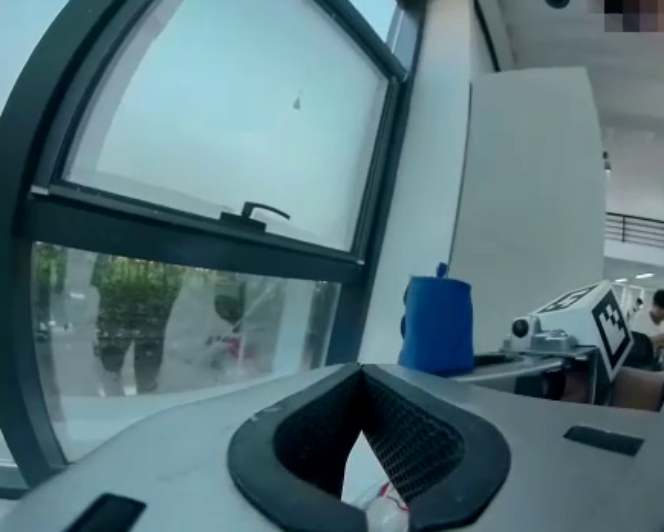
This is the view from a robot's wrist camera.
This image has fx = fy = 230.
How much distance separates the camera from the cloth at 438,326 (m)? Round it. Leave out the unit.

0.13

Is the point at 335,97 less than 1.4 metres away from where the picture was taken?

yep

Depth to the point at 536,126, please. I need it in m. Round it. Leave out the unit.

0.48

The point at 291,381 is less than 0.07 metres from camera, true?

nope

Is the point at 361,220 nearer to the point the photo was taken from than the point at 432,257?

nope

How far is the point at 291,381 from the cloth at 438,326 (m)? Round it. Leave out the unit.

0.09

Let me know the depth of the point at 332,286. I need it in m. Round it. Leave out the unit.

0.89

